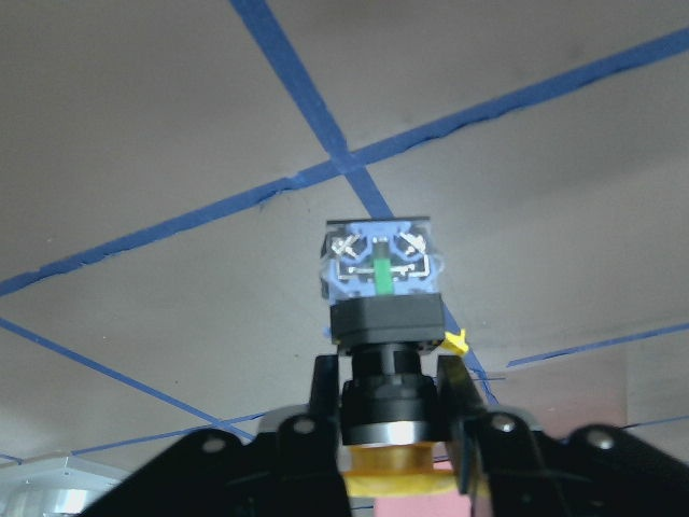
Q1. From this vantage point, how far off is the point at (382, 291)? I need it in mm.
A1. I'd say 144 millimetres.

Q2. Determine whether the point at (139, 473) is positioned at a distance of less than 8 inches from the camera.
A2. Yes.

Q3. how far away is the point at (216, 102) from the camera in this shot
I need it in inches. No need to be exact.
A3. The depth is 7 inches.

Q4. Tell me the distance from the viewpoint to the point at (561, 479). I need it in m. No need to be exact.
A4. About 0.09 metres from the camera.

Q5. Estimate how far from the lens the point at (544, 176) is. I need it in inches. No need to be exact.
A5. It's roughly 9 inches from the lens.

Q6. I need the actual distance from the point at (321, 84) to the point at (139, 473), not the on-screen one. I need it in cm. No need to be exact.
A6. ~14 centimetres

